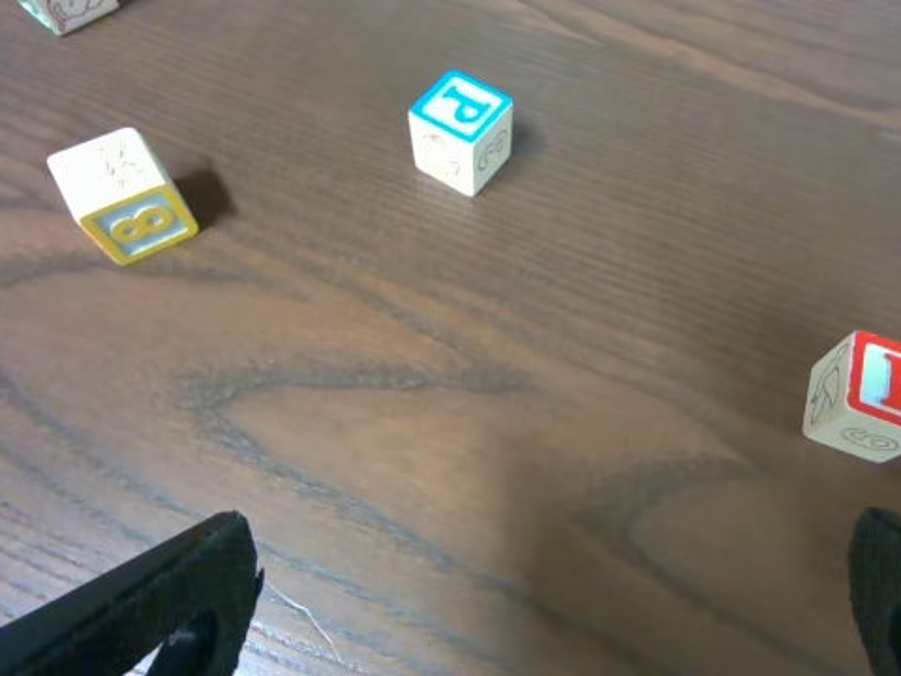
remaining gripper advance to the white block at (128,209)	131 mm
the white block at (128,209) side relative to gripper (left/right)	left
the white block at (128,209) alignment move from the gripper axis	141 mm left, 25 mm up
